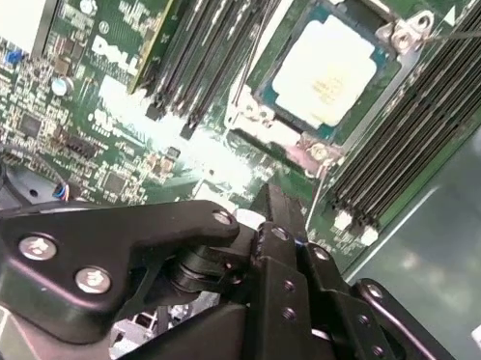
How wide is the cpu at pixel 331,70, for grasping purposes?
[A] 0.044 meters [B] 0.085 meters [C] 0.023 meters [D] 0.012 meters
[A]
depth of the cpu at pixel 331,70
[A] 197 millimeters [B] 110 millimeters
[A]
